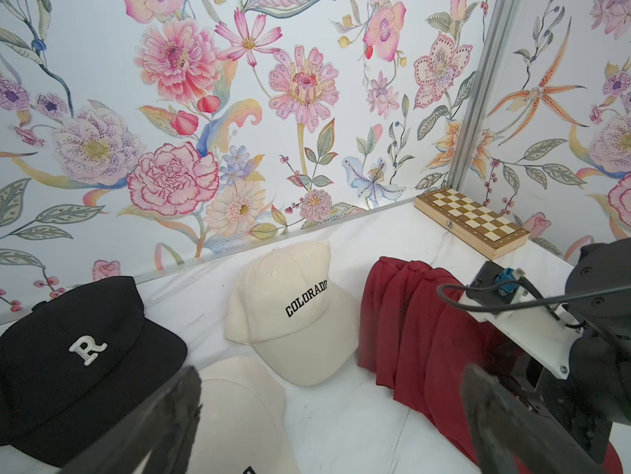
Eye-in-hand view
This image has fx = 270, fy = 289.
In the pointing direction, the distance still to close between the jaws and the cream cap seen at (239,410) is 3.7 inches.
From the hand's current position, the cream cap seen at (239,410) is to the left.
